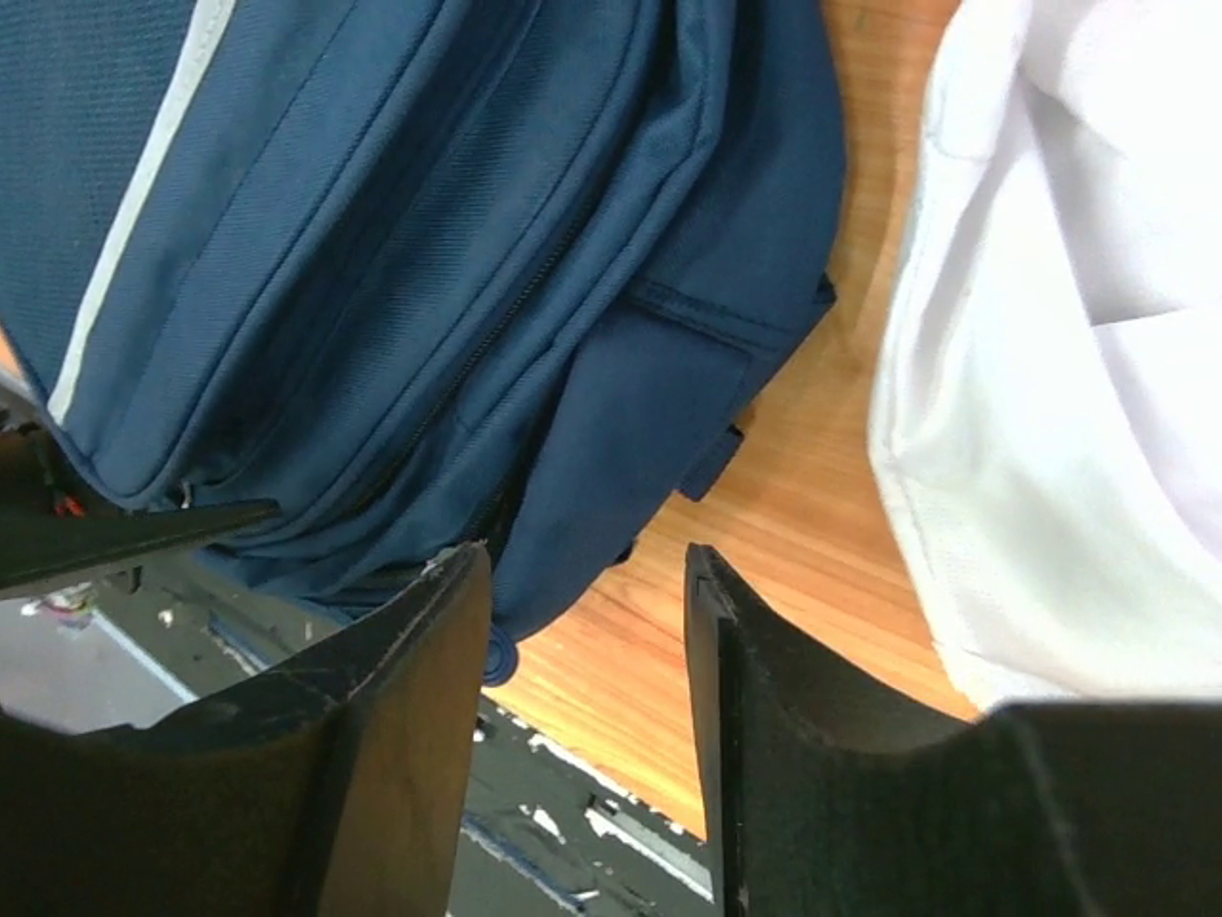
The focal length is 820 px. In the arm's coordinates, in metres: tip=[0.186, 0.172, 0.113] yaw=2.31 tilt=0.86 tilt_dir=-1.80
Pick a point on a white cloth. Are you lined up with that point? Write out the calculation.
White cloth: at (1152, 428)
Spot straight below the gripper: (792, 467)
Error right in the picture: about 0.085 m
Error up in the picture: about 0.023 m
Picture right, in the arm's axes = (cos(yaw), sin(yaw)) = (cos(2.31), sin(2.31)) = (-0.674, 0.739)
Picture up, in the arm's axes = (-sin(yaw), cos(yaw)) = (-0.739, -0.674)
Move = error right * picture right + error up * picture up = 0.085 * (-0.674, 0.739) + 0.023 * (-0.739, -0.674) = (-0.074, 0.047) m
New position = tip + move = (0.186, 0.172) + (-0.074, 0.047) = (0.112, 0.219) m
Length of the move = sqrt((-0.074)^2 + 0.047^2) = 0.088 m
Lined up (within 0.02 m)? 0.088 >= 0.02, so no
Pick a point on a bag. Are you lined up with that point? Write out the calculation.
Bag: at (398, 247)
Spot straight below the gripper: (792, 467)
Error right in the picture: about -0.067 m
Error up in the picture: about 0.058 m
Picture right, in the arm's axes = (cos(yaw), sin(yaw)) = (cos(2.31), sin(2.31)) = (-0.674, 0.739)
Picture up, in the arm's axes = (-sin(yaw), cos(yaw)) = (-0.739, -0.674)
Move = error right * picture right + error up * picture up = -0.067 * (-0.674, 0.739) + 0.058 * (-0.739, -0.674) = (0.002, -0.089) m
New position = tip + move = (0.186, 0.172) + (0.002, -0.089) = (0.188, 0.083) m
Length of the move = sqrt(0.002^2 + (-0.089)^2) = 0.089 m
Lined up (within 0.02 m)? 0.089 >= 0.02, so no
